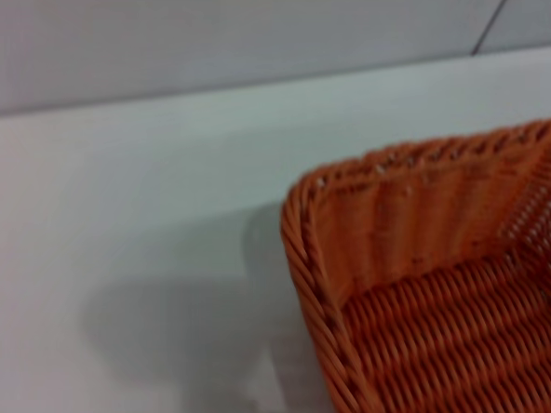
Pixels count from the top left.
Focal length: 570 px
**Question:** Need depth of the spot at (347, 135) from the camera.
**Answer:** 461 millimetres

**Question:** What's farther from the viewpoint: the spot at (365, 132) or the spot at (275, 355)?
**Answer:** The spot at (365, 132)

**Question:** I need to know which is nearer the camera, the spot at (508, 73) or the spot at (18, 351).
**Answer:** The spot at (18, 351)

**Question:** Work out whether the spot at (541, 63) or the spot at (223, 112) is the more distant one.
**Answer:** The spot at (541, 63)

